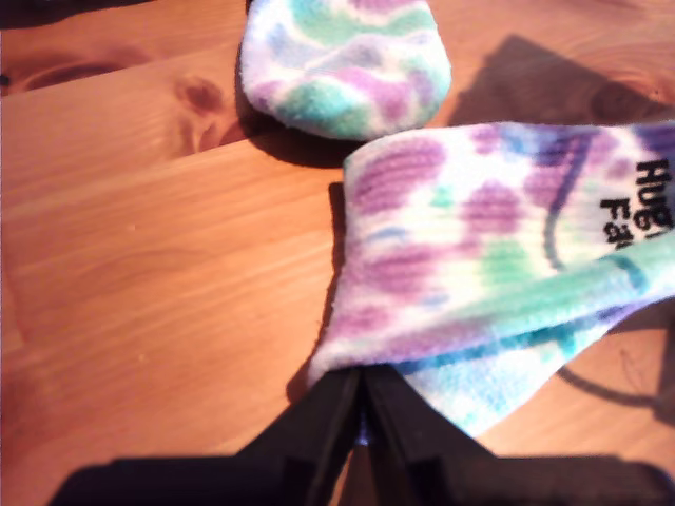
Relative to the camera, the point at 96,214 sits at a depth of 15.2 centimetres.
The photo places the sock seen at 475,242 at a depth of 13.6 centimetres.
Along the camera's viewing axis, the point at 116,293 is 14.1 centimetres out.
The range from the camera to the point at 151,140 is 16.7 centimetres.
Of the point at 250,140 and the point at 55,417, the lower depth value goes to the point at 55,417.
